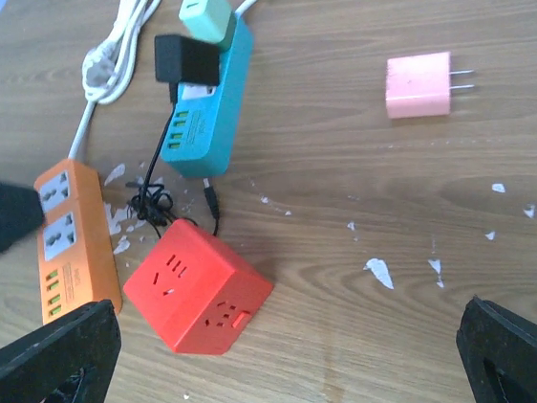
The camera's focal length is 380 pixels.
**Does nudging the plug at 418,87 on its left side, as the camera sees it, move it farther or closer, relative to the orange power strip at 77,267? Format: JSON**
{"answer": "farther"}

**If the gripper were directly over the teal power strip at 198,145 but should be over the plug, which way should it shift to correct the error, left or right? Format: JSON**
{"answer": "right"}

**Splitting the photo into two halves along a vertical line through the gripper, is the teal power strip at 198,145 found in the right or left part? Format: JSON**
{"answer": "left"}

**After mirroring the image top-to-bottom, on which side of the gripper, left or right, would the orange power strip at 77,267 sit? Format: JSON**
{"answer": "left"}

